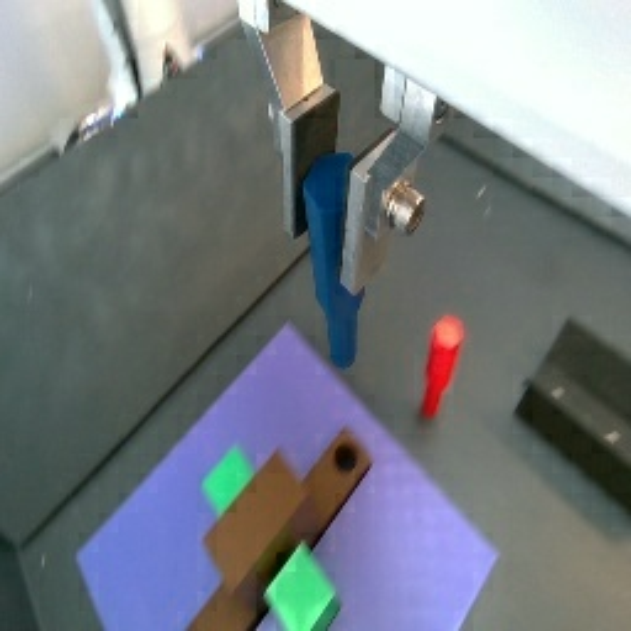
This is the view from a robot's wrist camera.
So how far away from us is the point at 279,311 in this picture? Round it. Approximately 46 cm.
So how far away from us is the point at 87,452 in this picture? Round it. Approximately 39 cm.
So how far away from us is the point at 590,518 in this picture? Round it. Approximately 33 cm.
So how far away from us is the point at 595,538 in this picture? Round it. Approximately 32 cm.
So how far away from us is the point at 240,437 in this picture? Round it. Approximately 34 cm.
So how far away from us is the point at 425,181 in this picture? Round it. Approximately 54 cm.
